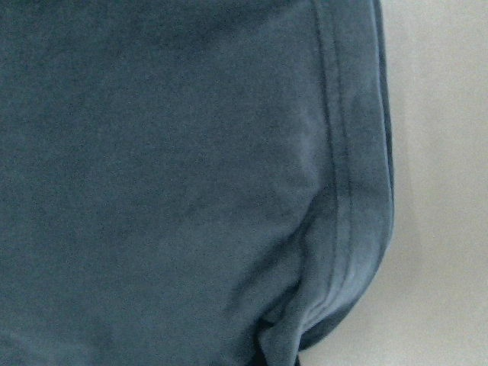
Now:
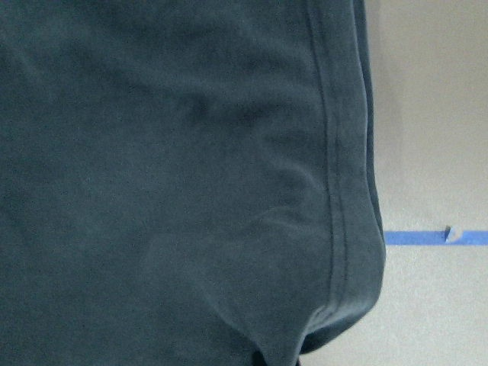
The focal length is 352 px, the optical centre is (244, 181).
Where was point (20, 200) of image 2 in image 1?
out of view
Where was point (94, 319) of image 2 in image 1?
out of view
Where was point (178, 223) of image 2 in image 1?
out of view
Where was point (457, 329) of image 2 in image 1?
out of view
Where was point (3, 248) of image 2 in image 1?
out of view
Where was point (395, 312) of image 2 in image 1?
out of view
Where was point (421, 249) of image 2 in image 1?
out of view
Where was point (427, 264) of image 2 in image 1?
out of view
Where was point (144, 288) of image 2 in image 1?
out of view
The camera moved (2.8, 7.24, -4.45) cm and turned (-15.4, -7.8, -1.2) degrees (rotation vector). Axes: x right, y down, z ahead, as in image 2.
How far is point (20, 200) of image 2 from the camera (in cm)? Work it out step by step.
Same point in image 1: out of view, so can't triangulate
Depth by eye ≈ 22.2 cm
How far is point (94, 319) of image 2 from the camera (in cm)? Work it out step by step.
Same point in image 1: out of view, so can't triangulate
Depth by eye ≈ 21.9 cm
